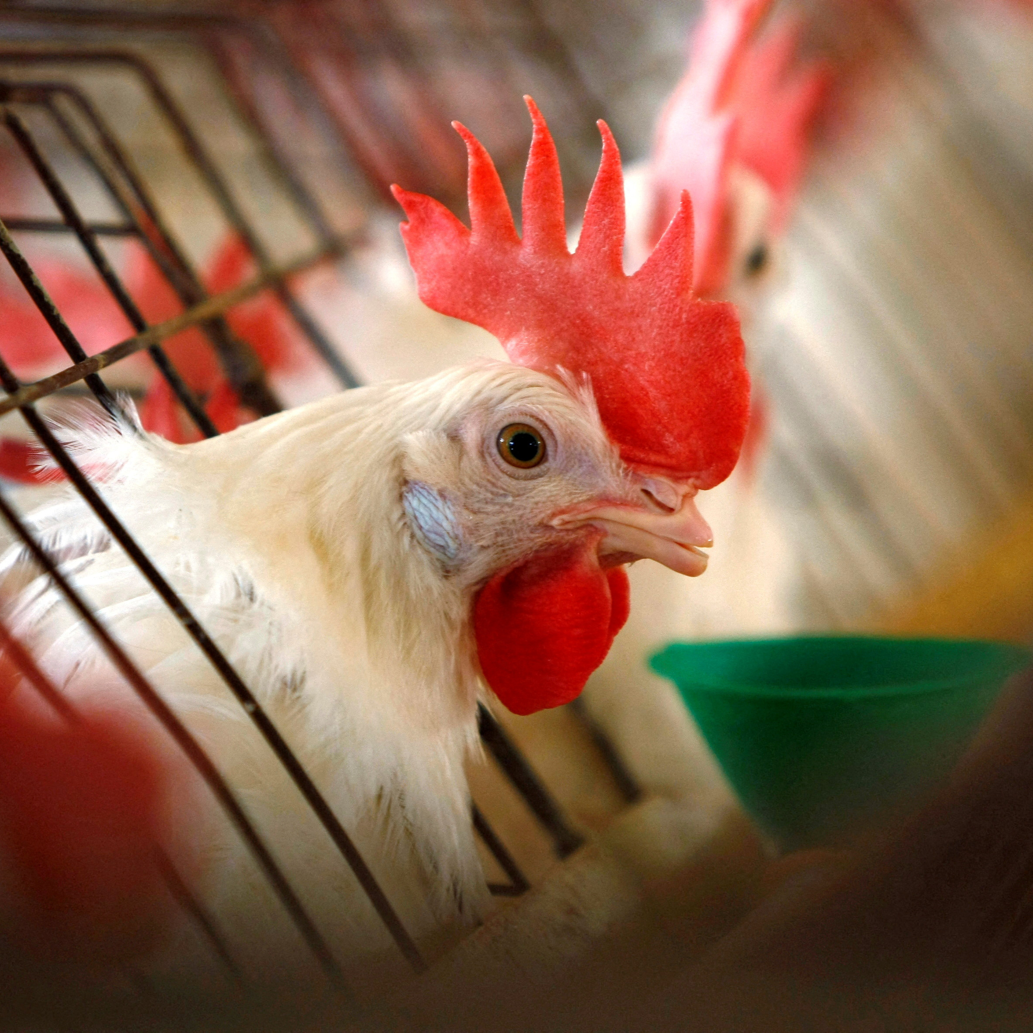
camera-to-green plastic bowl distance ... 29.8 centimeters
